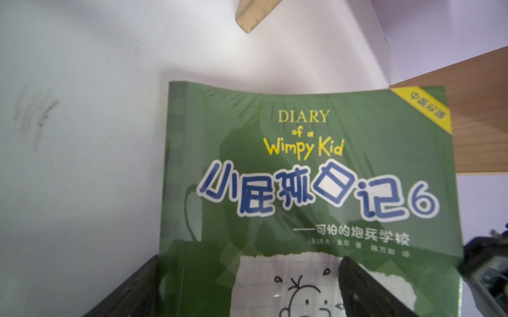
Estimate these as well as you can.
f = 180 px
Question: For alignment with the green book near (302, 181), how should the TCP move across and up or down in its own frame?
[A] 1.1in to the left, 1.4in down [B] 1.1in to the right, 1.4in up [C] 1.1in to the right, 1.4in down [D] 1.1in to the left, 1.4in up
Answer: [B] 1.1in to the right, 1.4in up

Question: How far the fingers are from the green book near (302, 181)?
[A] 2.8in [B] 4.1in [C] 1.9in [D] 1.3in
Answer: [C] 1.9in

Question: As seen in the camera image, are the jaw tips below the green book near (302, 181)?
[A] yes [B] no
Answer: [A] yes

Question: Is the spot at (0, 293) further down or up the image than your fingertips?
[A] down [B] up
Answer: [A] down

